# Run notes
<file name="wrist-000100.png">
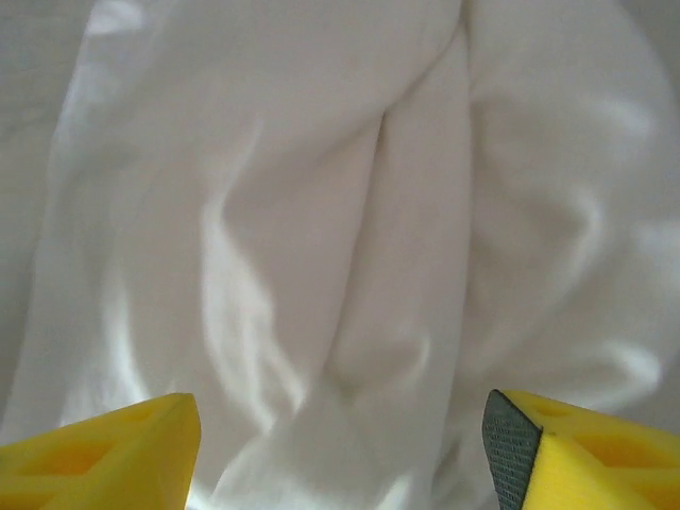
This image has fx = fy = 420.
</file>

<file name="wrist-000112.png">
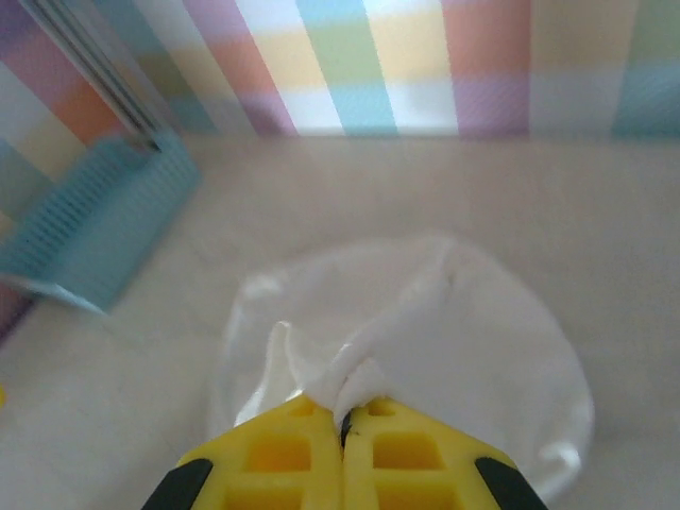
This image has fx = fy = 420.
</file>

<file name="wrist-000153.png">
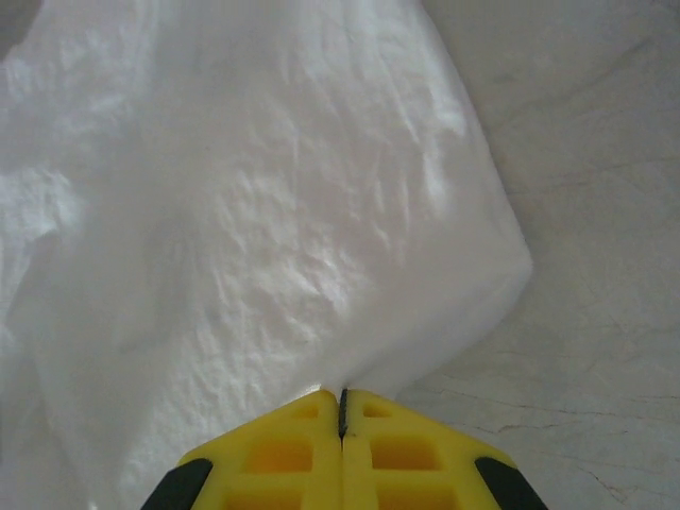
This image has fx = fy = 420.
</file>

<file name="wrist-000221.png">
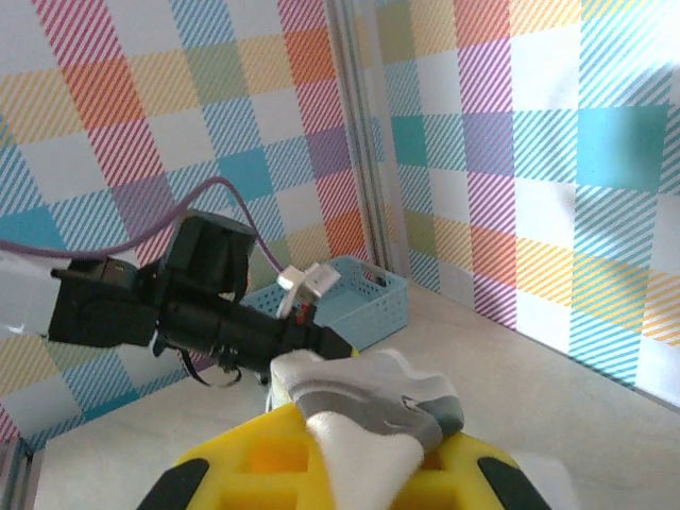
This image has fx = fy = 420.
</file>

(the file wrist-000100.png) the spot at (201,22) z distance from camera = 0.273 m.
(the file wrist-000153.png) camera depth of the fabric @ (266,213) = 0.307 m.
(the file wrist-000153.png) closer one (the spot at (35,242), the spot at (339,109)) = The spot at (339,109).
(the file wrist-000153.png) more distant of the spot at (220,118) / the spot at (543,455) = The spot at (220,118).
